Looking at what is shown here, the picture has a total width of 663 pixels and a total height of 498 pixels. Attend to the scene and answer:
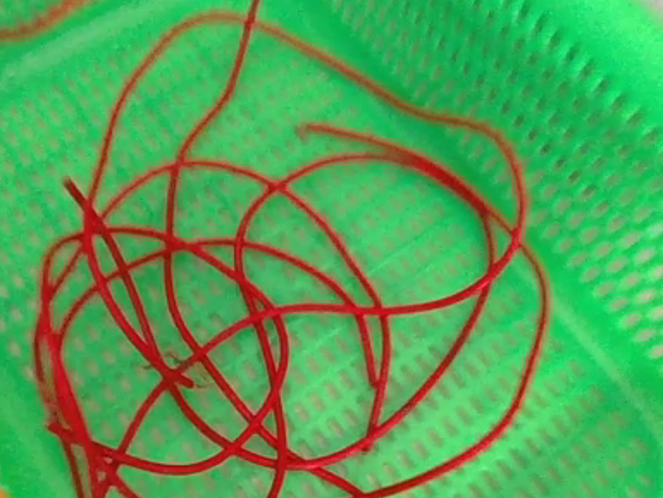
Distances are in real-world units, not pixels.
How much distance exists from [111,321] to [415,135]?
0.142 meters

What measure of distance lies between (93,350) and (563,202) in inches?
7.05

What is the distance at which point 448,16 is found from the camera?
0.247m

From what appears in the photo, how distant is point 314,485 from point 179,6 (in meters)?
0.216

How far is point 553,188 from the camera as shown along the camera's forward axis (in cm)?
24.4

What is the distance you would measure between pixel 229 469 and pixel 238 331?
49mm

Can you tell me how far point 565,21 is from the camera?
8.20 inches

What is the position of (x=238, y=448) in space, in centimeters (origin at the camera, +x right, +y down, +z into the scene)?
(-3.1, 6.8, 22.9)

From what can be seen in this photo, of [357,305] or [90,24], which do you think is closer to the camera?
[357,305]

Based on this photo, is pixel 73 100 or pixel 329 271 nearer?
pixel 329 271

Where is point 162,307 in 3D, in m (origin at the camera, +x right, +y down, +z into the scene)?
(-0.063, 0.022, 0.254)

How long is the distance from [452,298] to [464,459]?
0.184 ft

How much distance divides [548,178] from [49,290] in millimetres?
186

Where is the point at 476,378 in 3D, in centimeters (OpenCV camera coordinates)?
(5.4, 4.8, 24.8)

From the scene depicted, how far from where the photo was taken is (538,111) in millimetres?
234

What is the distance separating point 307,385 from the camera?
0.245 m

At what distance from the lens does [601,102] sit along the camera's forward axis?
0.210 metres

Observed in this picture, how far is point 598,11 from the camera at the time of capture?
201 mm

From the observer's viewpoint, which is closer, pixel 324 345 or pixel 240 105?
pixel 324 345

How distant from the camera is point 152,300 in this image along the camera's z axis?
0.837ft

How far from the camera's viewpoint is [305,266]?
0.261 meters
